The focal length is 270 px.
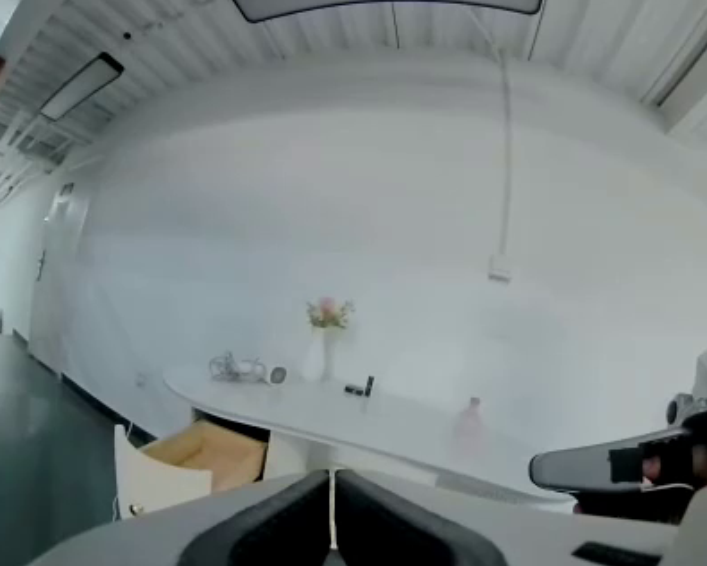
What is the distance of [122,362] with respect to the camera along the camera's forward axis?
1.306 m

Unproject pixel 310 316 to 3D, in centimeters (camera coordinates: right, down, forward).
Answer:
(-14.9, 11.3, 92.5)

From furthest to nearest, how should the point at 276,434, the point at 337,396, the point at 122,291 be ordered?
the point at 122,291 → the point at 337,396 → the point at 276,434

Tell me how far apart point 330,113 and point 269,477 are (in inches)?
62.17

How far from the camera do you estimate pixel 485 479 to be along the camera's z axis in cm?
41.8

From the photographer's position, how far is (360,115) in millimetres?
1295

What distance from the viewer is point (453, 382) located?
964mm

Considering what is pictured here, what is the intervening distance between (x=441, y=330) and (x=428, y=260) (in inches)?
10.98

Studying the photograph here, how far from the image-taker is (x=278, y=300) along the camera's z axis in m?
1.170

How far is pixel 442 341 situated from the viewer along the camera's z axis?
1.005 metres

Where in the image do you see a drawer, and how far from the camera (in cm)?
(199,457), 57.6 cm

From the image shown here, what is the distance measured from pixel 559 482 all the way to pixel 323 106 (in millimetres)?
1646

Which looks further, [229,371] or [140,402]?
[140,402]

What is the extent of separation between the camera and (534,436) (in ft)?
2.808

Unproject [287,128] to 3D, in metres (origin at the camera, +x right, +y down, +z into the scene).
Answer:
(-0.331, -0.835, 1.368)

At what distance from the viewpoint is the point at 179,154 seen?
151.7cm

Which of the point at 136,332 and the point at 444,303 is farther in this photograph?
the point at 136,332

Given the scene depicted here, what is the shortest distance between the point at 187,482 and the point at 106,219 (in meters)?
2.187
